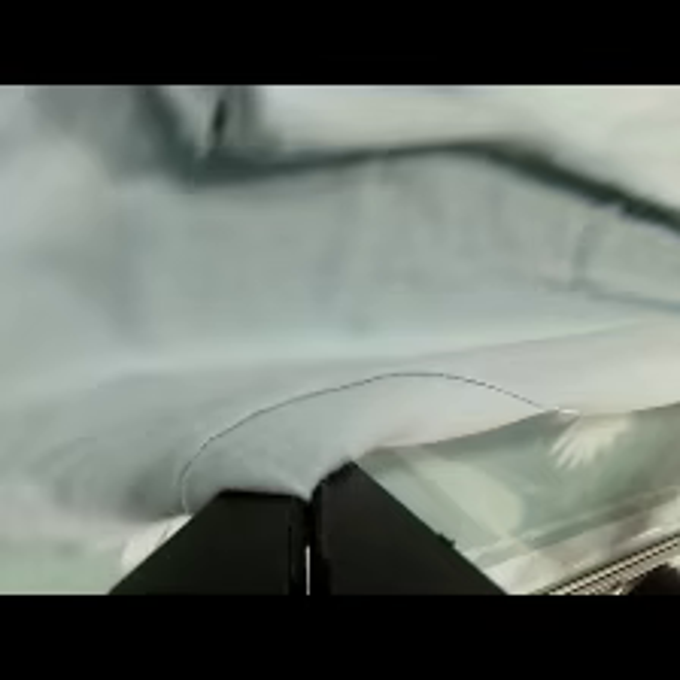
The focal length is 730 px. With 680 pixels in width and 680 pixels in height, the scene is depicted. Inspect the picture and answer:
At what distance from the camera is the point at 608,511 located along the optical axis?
593mm

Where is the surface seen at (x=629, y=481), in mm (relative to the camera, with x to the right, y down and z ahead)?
(254, 105, 592)

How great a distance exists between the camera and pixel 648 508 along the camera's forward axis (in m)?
0.642

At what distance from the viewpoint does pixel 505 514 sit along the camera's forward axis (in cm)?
48.9

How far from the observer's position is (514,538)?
511 millimetres

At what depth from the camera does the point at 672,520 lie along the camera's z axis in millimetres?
691

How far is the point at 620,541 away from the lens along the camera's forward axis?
2.090ft

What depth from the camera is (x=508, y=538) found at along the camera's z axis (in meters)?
0.505

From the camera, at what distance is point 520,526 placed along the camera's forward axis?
508 mm

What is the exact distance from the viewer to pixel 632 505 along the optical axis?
2.028 ft
